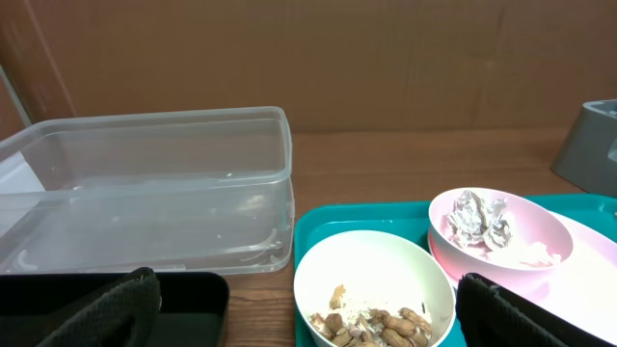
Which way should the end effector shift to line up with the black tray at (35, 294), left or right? Left
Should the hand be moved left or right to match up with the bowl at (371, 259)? Right
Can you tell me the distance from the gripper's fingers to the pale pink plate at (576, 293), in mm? Around 308 mm
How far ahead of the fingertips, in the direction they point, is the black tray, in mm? Around 119 mm
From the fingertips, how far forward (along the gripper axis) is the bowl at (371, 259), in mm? Around 154 mm
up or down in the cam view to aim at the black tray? Down
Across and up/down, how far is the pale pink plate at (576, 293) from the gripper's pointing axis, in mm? Right by 239 mm, then down by 145 mm
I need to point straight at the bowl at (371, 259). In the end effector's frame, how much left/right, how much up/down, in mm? Right by 58 mm, then down by 126 mm
